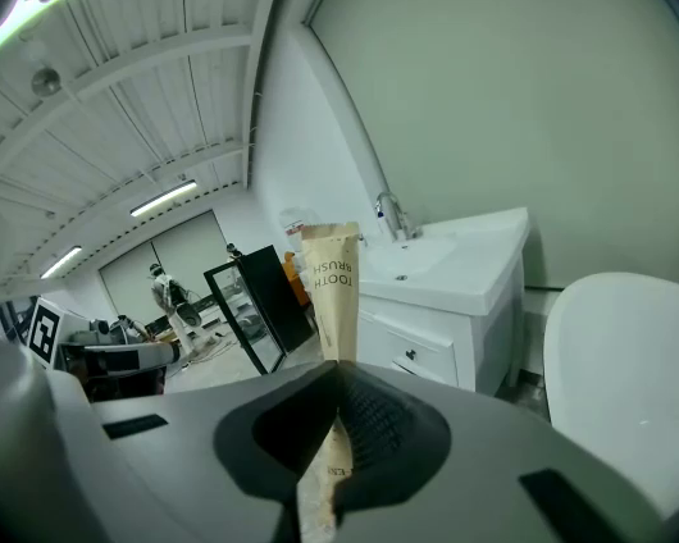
> The beige toothbrush packet near (331,288) is how far from the spot at (387,359)? Tell me briefly.
Approximately 0.711 m.
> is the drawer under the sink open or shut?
the drawer is shut.
> Of the spot at (288,191) and the beige toothbrush packet near (331,288), which lies nearer to the camera? Tell me briefly.
Closer: the beige toothbrush packet near (331,288)
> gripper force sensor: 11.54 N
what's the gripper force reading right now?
11.54 N
> How far away does the spot at (377,159) sit from the point where this was shot? Tell me briefly.
I'd estimate 1.087 m.
> Next, the distance between the spot at (297,192) and the spot at (231,188). Tell me briefly.
approx 3.165 m
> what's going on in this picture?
a gripper is holding a beige paper toothbrush packet in a white room with a sink, a toilet-like white fixture and some robotic gear in the background.
